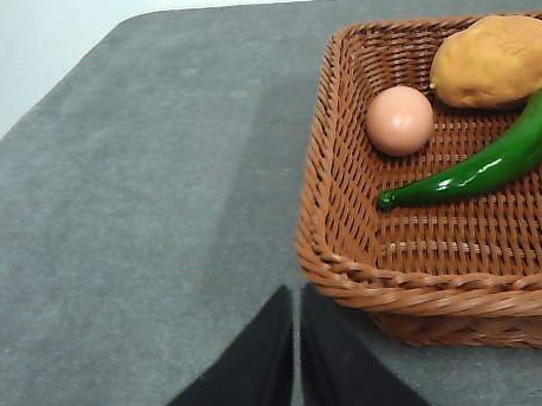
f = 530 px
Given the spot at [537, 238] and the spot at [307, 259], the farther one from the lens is the spot at [537, 238].
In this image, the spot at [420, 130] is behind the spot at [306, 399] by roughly 21cm.
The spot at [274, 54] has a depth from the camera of 55cm.
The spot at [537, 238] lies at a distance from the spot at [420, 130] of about 9cm.
